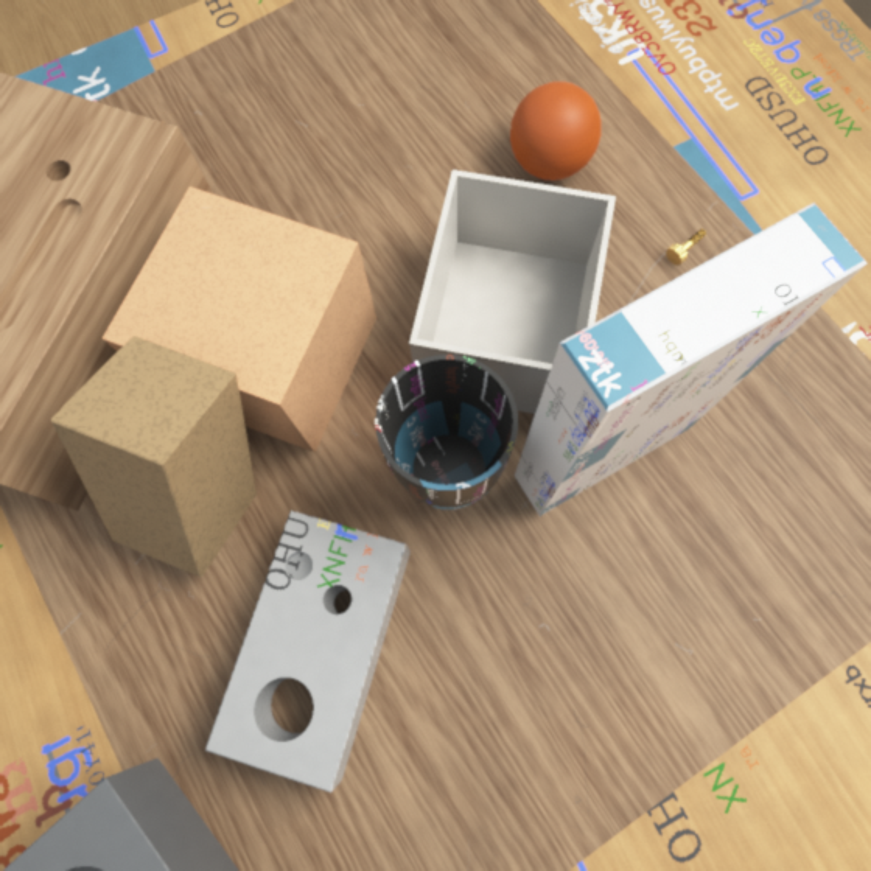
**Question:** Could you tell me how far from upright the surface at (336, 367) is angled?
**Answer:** 0°

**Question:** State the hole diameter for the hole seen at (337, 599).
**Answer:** 1 centimeter

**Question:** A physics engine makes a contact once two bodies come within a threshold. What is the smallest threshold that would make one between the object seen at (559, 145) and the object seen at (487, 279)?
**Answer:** 3 centimeters

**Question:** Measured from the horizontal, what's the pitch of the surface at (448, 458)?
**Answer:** 0°

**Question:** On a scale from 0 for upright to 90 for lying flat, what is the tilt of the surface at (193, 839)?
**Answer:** 0°

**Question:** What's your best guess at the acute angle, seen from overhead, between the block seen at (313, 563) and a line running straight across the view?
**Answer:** 74°

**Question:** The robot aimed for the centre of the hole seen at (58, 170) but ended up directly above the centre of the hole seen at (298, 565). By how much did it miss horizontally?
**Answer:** 18 centimeters

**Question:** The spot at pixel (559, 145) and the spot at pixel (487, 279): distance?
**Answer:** 7 centimeters

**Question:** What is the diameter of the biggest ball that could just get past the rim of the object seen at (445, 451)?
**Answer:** 4 centimeters

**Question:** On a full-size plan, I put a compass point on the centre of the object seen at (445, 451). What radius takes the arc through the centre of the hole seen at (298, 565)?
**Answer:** 7 centimeters

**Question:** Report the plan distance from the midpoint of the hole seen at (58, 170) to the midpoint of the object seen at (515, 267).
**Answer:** 18 centimeters

